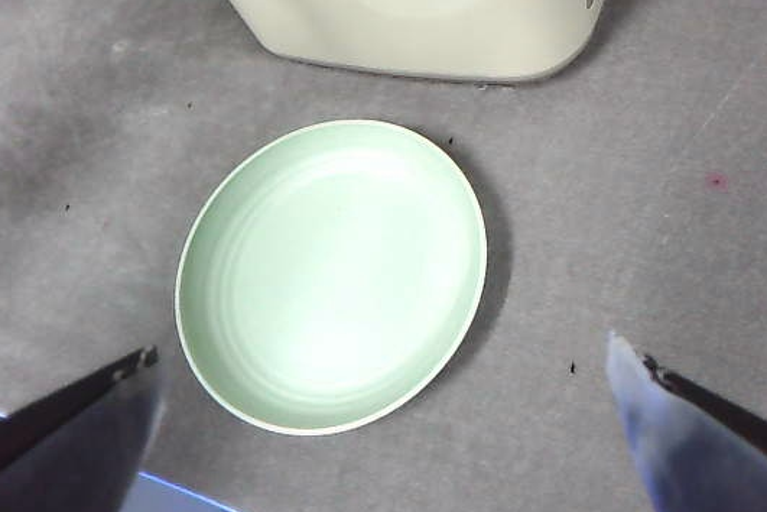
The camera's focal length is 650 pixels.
**How far would the fingers have to move in a straight line to touch the pale mint-green plate at (334,272)? [meters] A rough figure will do. Leave out the unit.**
0.28

